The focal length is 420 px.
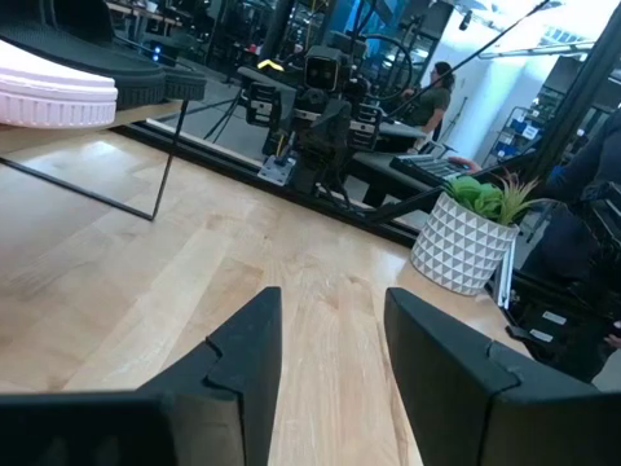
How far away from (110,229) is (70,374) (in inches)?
8.16

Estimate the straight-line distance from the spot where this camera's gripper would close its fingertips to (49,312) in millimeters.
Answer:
277

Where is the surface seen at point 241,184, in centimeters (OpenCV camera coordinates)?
(-11.8, -8.3, 71.3)

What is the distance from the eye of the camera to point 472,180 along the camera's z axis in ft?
2.169

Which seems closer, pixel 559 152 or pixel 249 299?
pixel 249 299

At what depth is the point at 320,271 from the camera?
535 mm

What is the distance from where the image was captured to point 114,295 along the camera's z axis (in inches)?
13.37

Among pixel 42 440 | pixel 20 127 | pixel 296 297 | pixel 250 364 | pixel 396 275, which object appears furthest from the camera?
pixel 396 275

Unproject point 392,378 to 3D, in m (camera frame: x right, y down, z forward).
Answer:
(0.077, 0.136, 0.392)

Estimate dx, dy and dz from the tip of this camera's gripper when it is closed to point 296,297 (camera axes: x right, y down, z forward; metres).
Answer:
(-0.022, 0.049, 0.343)

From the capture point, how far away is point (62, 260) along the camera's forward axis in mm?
354

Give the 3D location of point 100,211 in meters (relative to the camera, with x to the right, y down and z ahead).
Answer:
(-0.234, -0.024, 0.459)

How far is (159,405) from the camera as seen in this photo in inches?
1.37

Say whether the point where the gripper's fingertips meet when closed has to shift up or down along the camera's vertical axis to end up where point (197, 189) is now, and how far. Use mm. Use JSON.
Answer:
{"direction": "up", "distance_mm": 85}

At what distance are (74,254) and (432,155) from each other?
1111 millimetres

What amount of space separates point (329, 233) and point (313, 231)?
31 millimetres

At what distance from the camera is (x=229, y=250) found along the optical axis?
492 mm

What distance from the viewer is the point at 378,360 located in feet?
1.313

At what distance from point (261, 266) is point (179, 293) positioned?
0.425 ft

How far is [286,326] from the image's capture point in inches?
15.86

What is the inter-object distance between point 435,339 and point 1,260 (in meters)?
0.369

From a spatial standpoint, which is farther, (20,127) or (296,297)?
(296,297)

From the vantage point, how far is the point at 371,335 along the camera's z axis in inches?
17.26

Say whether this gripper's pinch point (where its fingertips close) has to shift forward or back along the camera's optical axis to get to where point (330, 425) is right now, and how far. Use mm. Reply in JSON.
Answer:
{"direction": "forward", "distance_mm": 193}

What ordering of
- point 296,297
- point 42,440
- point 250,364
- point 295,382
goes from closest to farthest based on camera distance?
point 42,440 → point 250,364 → point 295,382 → point 296,297

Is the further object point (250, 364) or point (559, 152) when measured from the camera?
point (559, 152)

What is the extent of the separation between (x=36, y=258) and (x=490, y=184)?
62.3 cm
